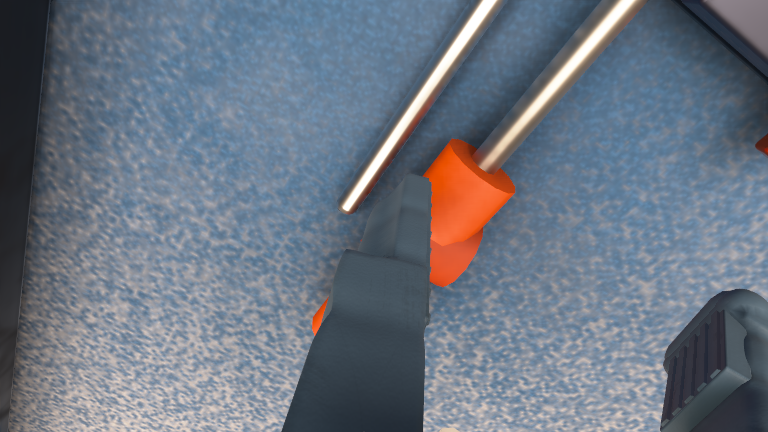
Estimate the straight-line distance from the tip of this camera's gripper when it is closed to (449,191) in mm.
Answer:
19

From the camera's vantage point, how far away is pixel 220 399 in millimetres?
297

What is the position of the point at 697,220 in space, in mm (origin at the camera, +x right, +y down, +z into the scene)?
(143, 2, 189)

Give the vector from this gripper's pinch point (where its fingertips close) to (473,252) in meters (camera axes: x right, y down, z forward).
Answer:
(0.024, 0.015, 0.023)

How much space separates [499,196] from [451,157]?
0.024 m

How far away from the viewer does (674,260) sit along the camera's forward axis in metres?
0.201

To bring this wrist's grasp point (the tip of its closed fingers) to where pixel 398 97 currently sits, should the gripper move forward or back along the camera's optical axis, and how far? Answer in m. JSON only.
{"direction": "forward", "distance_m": 0.025}

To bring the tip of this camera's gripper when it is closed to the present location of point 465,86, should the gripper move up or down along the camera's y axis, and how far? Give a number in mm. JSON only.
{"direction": "up", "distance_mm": 54}

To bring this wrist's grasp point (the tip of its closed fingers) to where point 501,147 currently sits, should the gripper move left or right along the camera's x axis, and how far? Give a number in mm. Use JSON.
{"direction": "right", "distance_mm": 31}

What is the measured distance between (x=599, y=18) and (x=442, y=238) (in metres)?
0.093

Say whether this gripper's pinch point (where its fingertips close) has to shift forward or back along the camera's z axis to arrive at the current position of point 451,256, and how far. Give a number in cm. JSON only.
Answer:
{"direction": "forward", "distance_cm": 2.2}

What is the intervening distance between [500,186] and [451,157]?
0.022 metres

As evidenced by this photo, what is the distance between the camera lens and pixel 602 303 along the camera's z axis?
0.219 meters

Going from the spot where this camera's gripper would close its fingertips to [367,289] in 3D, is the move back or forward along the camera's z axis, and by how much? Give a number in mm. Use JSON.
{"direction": "back", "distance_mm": 66}

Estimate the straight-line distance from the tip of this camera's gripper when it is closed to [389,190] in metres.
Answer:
0.051

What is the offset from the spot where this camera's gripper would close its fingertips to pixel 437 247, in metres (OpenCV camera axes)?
(0.009, 0.012, 0.021)

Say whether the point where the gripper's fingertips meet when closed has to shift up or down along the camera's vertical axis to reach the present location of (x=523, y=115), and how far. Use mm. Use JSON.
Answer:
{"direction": "up", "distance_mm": 38}

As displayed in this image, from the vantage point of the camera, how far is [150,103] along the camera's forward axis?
0.619 feet

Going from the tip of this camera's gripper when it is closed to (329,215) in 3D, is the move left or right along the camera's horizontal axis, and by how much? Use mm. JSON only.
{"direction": "left", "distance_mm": 41}

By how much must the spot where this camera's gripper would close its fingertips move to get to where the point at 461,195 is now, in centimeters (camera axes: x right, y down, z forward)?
(1.6, -0.9, 0.8)
